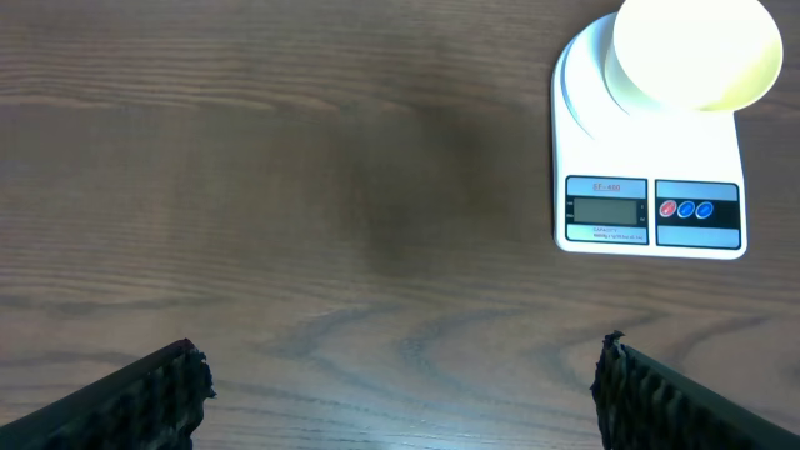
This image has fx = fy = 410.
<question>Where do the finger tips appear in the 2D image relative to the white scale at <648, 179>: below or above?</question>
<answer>below</answer>
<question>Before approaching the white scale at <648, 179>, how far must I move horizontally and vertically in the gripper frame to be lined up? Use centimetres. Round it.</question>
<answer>20 to the right; 4 down</answer>
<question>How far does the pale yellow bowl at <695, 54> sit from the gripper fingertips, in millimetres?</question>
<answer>379</answer>
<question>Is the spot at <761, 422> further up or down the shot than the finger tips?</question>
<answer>down</answer>
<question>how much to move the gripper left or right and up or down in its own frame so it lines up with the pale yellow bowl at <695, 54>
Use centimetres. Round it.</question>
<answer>24 to the right; 5 up</answer>
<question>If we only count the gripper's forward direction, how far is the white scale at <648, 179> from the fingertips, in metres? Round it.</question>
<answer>0.25</answer>
